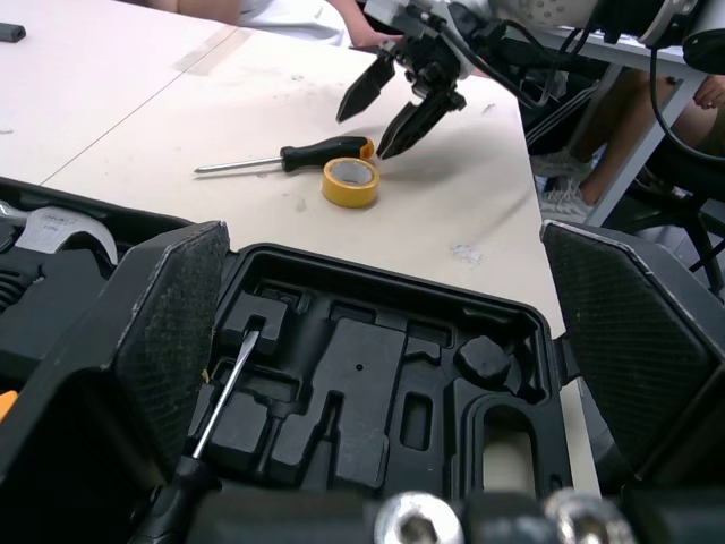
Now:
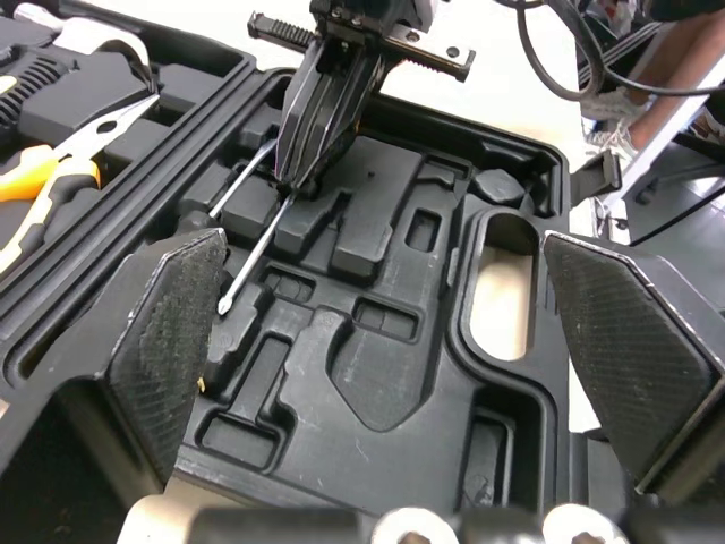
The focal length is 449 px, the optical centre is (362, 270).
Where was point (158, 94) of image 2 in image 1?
hidden
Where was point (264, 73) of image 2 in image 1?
[238, 254]
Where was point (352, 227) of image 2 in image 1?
[348, 442]
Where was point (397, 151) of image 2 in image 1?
[383, 333]
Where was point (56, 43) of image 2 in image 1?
[18, 244]
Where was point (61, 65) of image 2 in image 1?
[25, 276]
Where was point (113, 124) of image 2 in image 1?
hidden
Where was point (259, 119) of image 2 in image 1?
[238, 311]
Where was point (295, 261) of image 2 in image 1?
[290, 489]
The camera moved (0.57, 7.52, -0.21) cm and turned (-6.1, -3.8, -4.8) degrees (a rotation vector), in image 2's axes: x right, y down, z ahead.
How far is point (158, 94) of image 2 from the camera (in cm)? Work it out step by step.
Match in image 1: hidden, so can't triangulate
Depth by eye ≈ 25.0 cm
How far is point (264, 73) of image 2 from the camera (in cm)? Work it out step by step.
Match in image 1: (238, 254)
Lens distortion: small
With the camera's turn undone = (238, 254) rotated by (6.1, 3.8, 4.8) degrees = (272, 197)
Disparity in y = 197 − 73 = 124 px
Pixels from centre = 197 − 270 = -73 px
Depth = (focal length × move down − pixels from centre × move ahead) / disparity = (449 × 7.52 − (-73) × (-0.21)) / 124 = (3376.48 − 15.33) / 124 = 3361.15 / 124 = 27.1 cm
